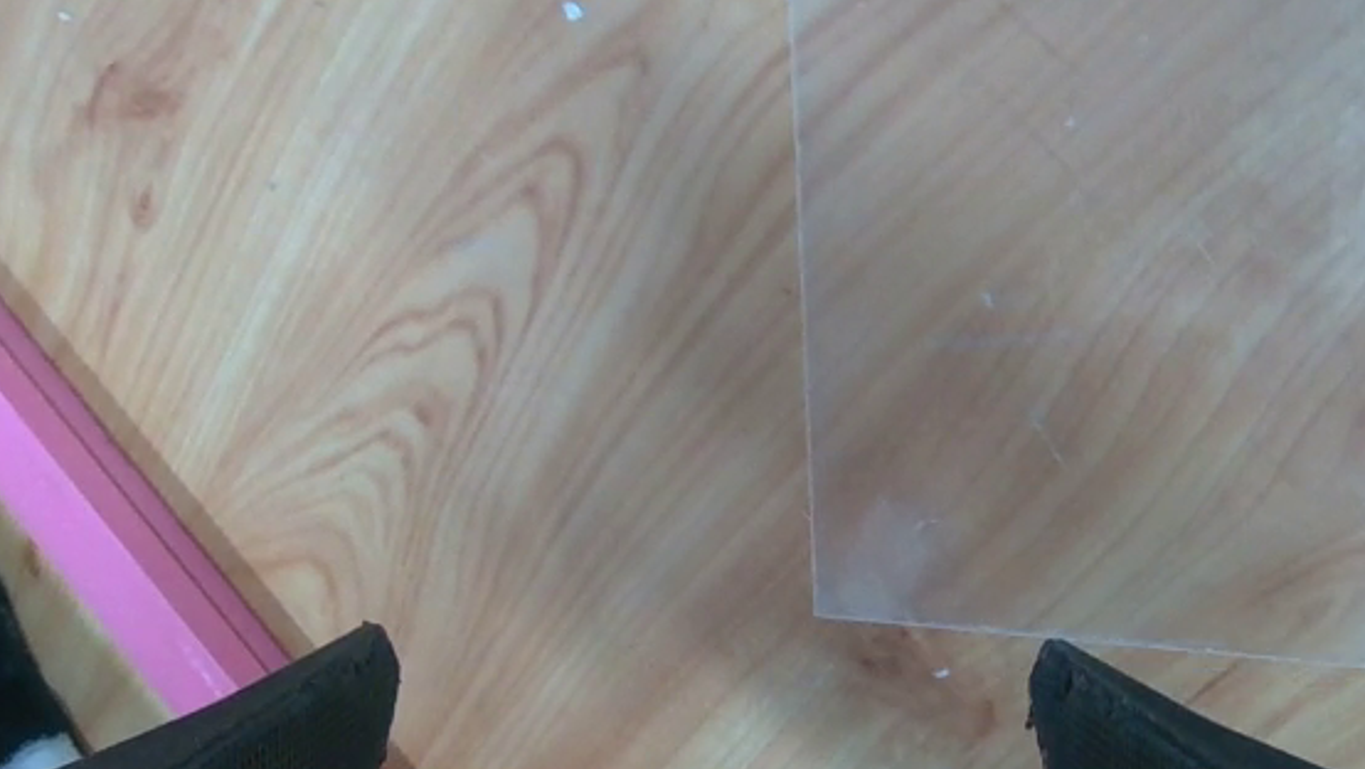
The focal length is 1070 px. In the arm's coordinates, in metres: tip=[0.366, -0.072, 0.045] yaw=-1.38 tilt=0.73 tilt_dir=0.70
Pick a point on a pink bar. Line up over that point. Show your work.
Pink bar: pixel (183, 627)
Going straight down, the gripper lands at: (788, 589)
Offset right in the picture: about -0.117 m
Offset up in the picture: about -0.019 m
Picture right, in the arm's axes = (cos(yaw), sin(yaw)) = (cos(-1.38), sin(-1.38)) = (0.190, -0.982)
Picture up, in the arm's axes = (-sin(yaw), cos(yaw)) = (0.982, 0.190)
Move = offset right * picture right + offset up * picture up = -0.117 * (0.190, -0.982) + (-0.019) * (0.982, 0.190) = (-0.041, 0.111) m
Goal = tip + move = (0.366, -0.072) + (-0.041, 0.111) = (0.325, 0.039) m
Length of the move = sqrt((-0.041)^2 + 0.111^2) = 0.118 m
Lined up already (within 0.02 m)? 0.118 >= 0.02, so no
